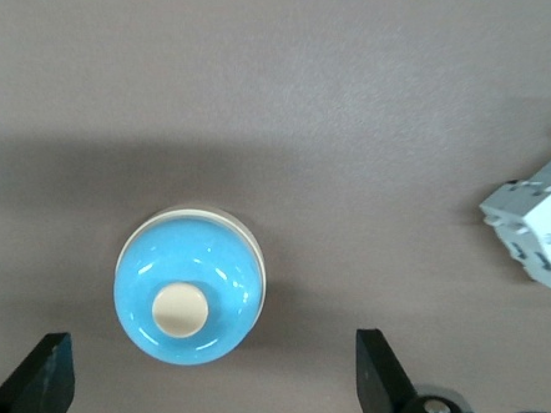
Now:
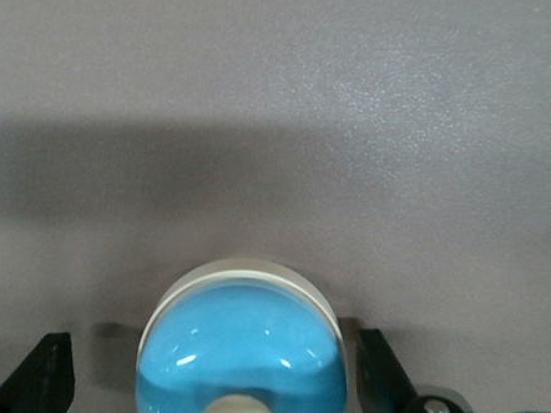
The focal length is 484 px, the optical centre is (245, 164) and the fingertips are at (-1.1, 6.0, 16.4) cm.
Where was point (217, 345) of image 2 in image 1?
[170, 255]
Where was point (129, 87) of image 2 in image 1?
[115, 101]
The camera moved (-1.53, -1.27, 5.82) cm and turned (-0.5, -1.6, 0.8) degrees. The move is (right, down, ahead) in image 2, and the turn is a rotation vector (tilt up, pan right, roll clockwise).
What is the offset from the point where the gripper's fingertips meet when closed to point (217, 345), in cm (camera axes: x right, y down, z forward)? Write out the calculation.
Same point in image 1: (170, 255)
Lens distortion: small
Without the rotation = (170, 255) rotated by (0.5, 1.6, -0.8) degrees = (185, 251)
Shift in y = 251 − 345 = -94 px
Pixels from centre = 251 − 164 = 87 px
Depth = (focal length × move down − pixels from centre × move ahead) ÷ shift = (484 × (-1.27) − 87 × 5.82) ÷ (-94) = (-614.68 − 506.34) ÷ (-94) = -1121.02 ÷ (-94) = 11.9 cm
Right of the camera = (x − centre x) × depth ÷ focal length = (217 − 245) × 11.9 ÷ 484 = -0.7 cm
Down from the camera = (y − centre y) × depth ÷ focal length = (345 − 164) × 11.9 ÷ 484 = 4.5 cm
From the fingertips = (right, down, depth) − fingertips = (-0.7, 4.5, 11.9) − (-1.1, 6.0, 16.4) = (0.4, -1.5, -4.5) cm
Would closing now pinch that exact spot? no
